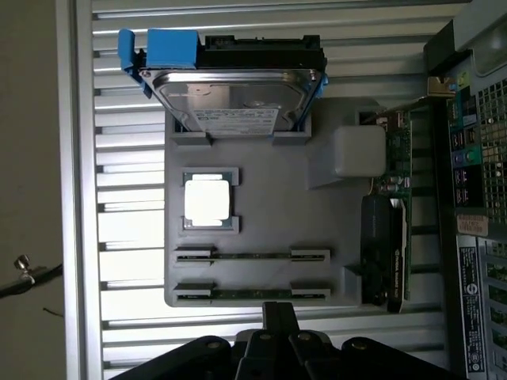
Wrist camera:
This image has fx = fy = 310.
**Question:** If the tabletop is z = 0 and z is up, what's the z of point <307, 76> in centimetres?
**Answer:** Its height is 15.0 cm.

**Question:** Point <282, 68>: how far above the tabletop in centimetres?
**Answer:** Its height is 15.8 cm.

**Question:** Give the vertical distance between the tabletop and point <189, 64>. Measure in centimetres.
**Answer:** Its height is 16.3 cm.

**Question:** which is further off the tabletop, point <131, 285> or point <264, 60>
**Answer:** It's point <264, 60>.

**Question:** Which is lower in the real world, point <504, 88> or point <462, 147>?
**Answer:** It's point <462, 147>.

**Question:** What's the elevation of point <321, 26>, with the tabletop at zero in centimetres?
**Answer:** It's 0.0 cm up.

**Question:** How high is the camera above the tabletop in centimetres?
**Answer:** The camera is at 32.0 cm.

